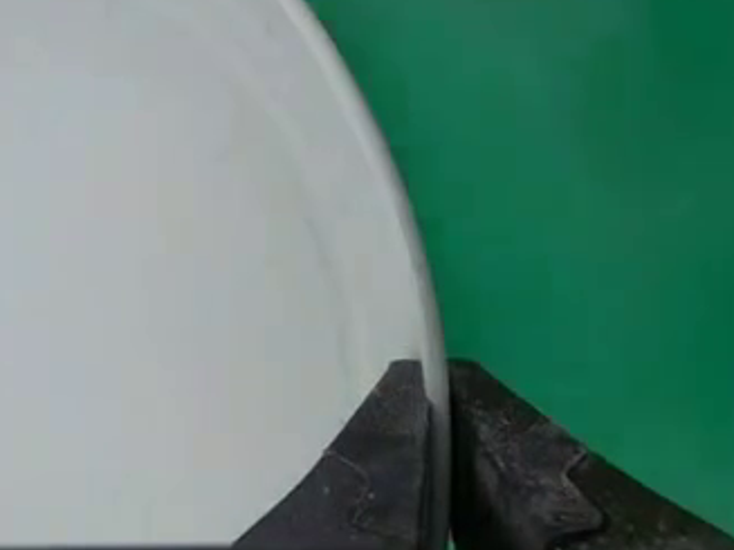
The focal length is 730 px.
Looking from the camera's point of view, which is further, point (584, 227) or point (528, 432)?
point (584, 227)

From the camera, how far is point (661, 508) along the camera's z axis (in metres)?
0.063

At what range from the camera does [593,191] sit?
311mm

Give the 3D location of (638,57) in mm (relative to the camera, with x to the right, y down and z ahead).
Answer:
(113, -91, 299)

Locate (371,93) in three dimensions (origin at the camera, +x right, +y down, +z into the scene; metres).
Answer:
(0.003, -0.105, 0.419)

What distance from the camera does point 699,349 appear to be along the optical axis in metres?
0.274

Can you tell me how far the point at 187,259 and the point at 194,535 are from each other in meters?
0.055

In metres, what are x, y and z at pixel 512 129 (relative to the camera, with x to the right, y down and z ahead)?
(0.069, -0.069, 0.344)

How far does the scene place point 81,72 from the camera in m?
0.143

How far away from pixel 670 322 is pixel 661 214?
0.043m

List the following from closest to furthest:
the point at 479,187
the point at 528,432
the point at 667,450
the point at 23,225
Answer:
the point at 528,432 < the point at 23,225 < the point at 667,450 < the point at 479,187

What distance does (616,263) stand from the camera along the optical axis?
0.987 feet

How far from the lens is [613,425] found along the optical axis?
29.8 centimetres

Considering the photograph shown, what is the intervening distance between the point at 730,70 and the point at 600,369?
0.420 ft

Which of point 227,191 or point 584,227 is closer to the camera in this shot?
point 227,191

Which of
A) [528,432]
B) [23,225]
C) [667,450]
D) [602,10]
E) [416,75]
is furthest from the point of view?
[416,75]

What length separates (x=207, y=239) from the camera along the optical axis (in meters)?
0.140

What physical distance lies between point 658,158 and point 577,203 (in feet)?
0.130

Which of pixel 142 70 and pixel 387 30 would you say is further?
pixel 387 30

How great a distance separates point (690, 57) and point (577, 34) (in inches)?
2.15

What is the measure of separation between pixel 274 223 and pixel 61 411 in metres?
0.068

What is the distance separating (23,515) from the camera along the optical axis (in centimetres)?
16.1

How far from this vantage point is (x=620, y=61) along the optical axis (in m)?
0.305
